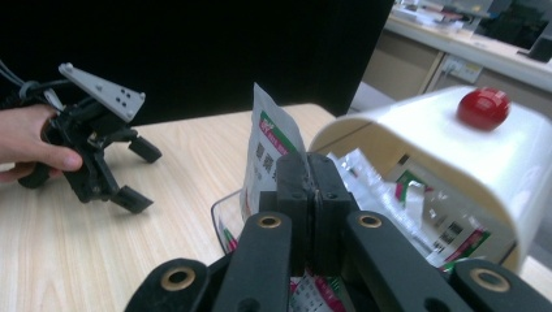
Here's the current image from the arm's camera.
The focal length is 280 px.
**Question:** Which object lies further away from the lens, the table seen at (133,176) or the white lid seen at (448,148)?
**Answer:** The table

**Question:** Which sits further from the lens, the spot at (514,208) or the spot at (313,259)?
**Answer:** The spot at (514,208)

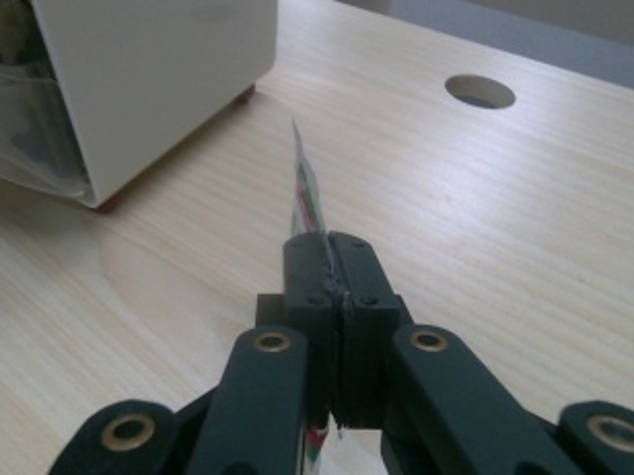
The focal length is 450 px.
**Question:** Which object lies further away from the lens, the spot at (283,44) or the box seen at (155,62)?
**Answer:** The spot at (283,44)

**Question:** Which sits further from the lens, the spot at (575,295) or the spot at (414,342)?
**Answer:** The spot at (575,295)

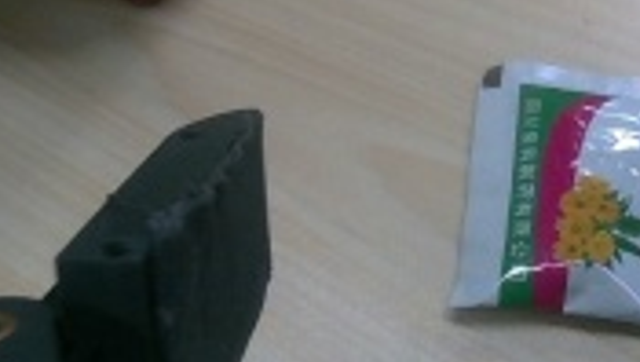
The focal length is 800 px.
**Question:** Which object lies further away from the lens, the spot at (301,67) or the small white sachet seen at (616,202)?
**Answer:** The spot at (301,67)

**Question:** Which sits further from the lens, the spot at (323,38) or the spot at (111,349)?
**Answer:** The spot at (323,38)

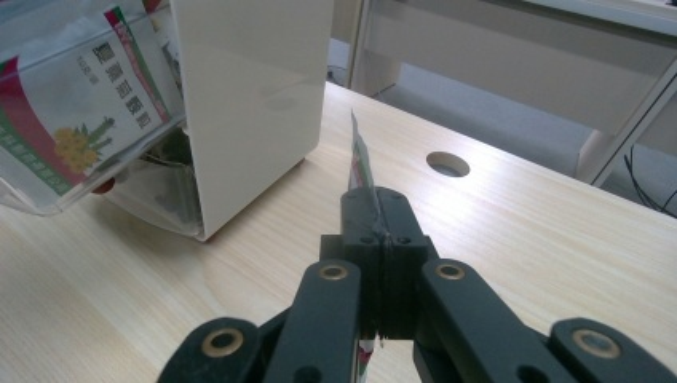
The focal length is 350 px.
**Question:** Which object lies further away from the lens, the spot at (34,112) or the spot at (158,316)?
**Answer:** The spot at (158,316)

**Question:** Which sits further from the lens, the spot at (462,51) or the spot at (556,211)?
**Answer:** The spot at (462,51)

